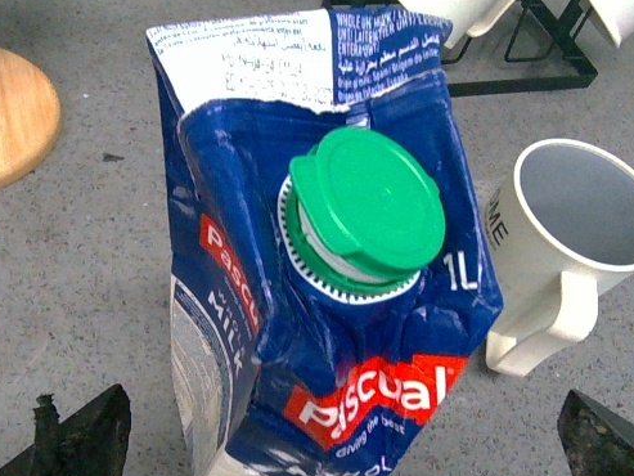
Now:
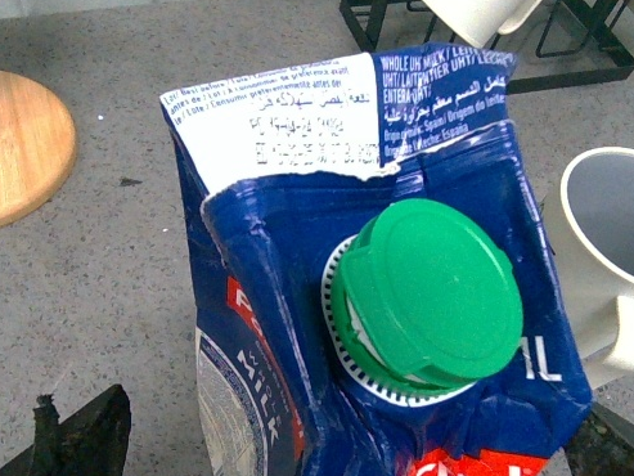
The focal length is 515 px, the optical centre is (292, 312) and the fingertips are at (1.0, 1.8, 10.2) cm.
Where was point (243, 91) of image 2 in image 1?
[217, 31]
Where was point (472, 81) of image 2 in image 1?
[412, 38]
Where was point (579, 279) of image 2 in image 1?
[528, 258]
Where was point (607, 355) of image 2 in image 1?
[550, 326]
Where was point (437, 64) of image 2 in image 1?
[385, 25]
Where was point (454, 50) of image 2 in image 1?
[399, 13]
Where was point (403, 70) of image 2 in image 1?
[355, 27]
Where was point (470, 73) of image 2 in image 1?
[411, 32]
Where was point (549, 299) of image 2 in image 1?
[469, 218]
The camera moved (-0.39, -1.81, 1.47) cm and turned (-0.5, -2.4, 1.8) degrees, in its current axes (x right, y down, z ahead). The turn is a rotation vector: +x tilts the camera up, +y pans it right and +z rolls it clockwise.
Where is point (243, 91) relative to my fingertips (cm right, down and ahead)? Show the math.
In image 1: (217, 31)
Lens distortion: small
Corrected for the turn = (217, 31) rotated by (0.5, 2.4, -1.8) degrees = (230, 29)
Shift in y = 29 − 91 = -62 px
Pixels from centre = 29 − 312 = -283 px
Depth = (focal length × move down − pixels from centre × move ahead) / shift = (515 × (-1.81) − (-283) × 1.47) / (-62) = (-932.15 − (-416.01)) / (-62) = -516.14 / (-62) = 8.3 cm
Right of the camera = (x − centre x) × depth / focal length = (243 − 292) × 8.3 / 515 = -0.8 cm
Down from the camera = (y − centre y) × depth / focal length = (91 − 312) × 8.3 / 515 = -3.6 cm
Offset = (right, down, depth) − fingertips = (-0.8, -3.6, 8.3) − (1.0, 1.8, 10.2) = (-1.8, -5.4, -1.9) cm
Would closing now pinch that exact spot? no
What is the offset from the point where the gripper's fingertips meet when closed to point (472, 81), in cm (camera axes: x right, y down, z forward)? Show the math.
In image 1: (412, 38)
Lens distortion: small
Corrected for the turn = (412, 38) rotated by (0.5, 2.4, -1.8) degrees = (427, 25)
Shift in y = 25 − 81 = -56 px
Pixels from centre = 25 − 312 = -287 px
Depth = (focal length × move down − pixels from centre × move ahead) / shift = (515 × (-1.81) − (-287) × 1.47) / (-56) = (-932.15 − (-421.89)) / (-56) = -510.26 / (-56) = 9.1 cm
Right of the camera = (x − centre x) × depth / focal length = (472 − 292) × 9.1 / 515 = 3.2 cm
Down from the camera = (y − centre y) × depth / focal length = (81 − 312) × 9.1 / 515 = -4.1 cm
Offset = (right, down, depth) − fingertips = (3.2, -4.1, 9.1) − (1.0, 1.8, 10.2) = (2.2, -5.9, -1.1) cm
Would closing now pinch that exact spot? no
